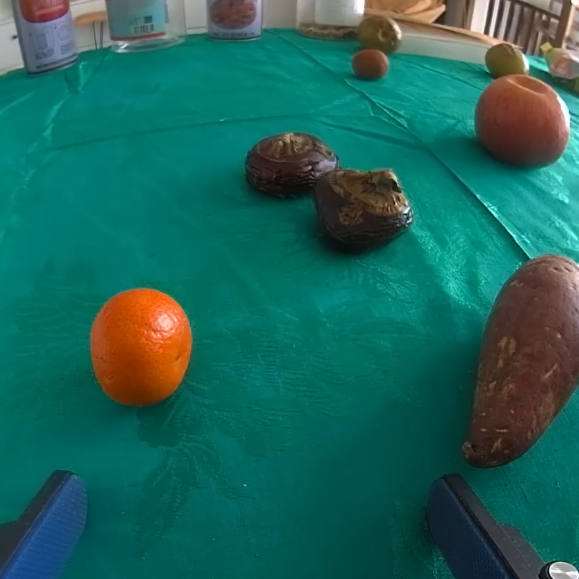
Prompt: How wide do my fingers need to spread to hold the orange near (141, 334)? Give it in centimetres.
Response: 2.8 cm

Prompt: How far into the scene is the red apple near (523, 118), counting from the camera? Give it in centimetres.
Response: 20.6 cm

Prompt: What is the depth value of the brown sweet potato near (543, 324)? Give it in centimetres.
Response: 10.9 cm

